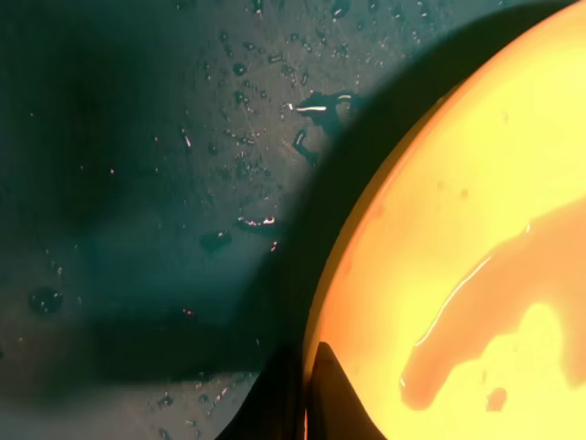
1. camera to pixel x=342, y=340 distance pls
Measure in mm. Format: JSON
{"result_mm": 104}
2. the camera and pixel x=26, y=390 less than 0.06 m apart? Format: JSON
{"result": false}
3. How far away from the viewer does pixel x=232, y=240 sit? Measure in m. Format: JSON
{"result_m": 0.089}
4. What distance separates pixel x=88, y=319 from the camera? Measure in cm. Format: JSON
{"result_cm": 8.4}
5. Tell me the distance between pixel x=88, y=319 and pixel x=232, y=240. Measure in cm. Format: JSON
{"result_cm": 3.4}
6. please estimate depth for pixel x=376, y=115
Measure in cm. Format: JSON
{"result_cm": 9.2}
